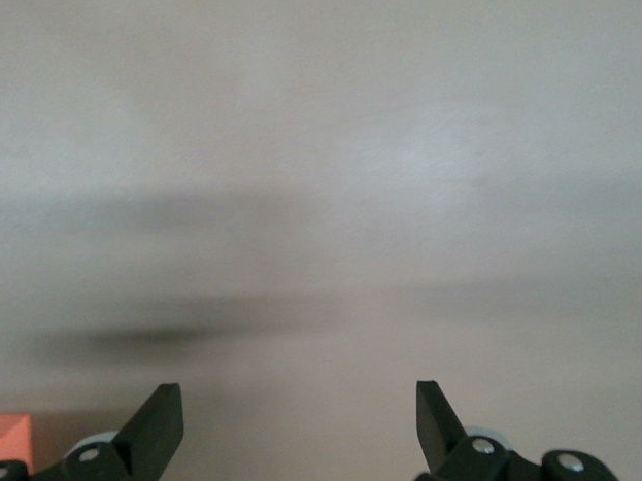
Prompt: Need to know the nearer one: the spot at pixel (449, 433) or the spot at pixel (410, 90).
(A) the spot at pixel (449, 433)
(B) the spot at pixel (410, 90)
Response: A

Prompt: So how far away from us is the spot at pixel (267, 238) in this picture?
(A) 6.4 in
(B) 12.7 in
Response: B

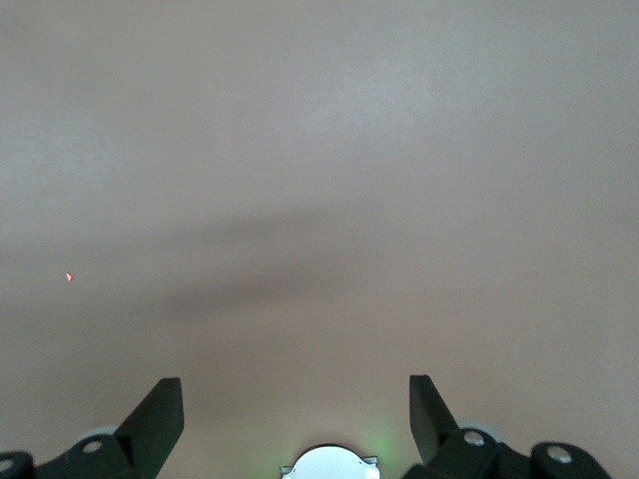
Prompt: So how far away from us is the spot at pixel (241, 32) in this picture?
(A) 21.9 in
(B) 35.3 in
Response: A

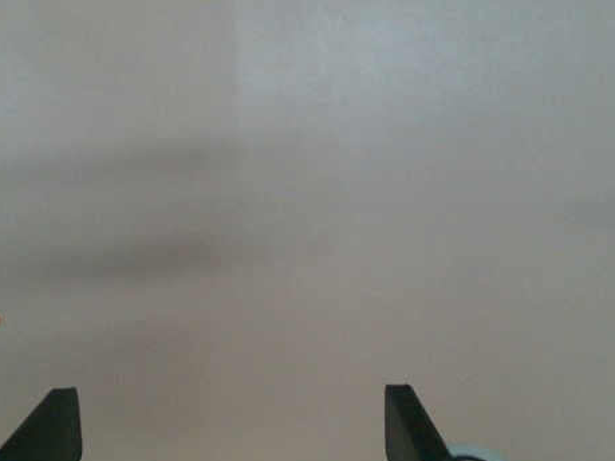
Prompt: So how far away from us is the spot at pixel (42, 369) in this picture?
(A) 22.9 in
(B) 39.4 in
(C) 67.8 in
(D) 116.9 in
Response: A

